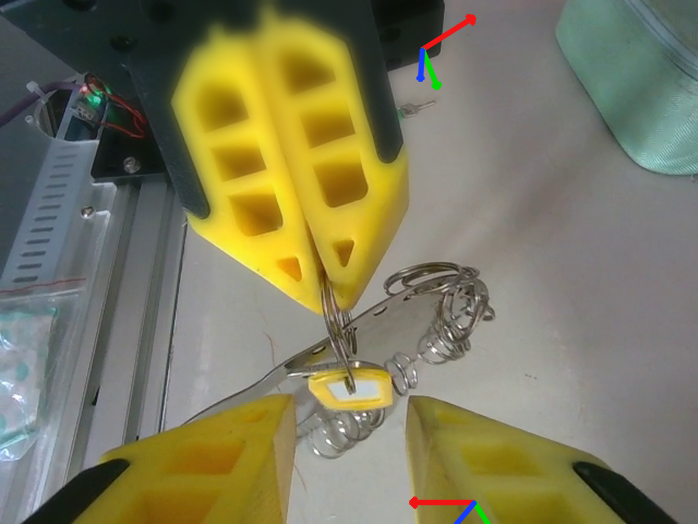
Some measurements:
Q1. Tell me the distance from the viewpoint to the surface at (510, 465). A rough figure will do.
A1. It's roughly 70 millimeters from the lens.

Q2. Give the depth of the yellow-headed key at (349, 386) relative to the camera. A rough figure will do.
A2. 106 millimeters, roughly.

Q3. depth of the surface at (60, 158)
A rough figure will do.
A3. I'd estimate 366 millimeters.

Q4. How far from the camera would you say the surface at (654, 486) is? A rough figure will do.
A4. I'd say 233 millimeters.

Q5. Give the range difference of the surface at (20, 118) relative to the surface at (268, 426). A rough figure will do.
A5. It's 317 millimeters farther away.

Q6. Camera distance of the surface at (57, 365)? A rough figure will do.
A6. Roughly 271 millimeters from the viewpoint.

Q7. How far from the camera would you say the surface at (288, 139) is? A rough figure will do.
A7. Roughly 91 millimeters from the viewpoint.

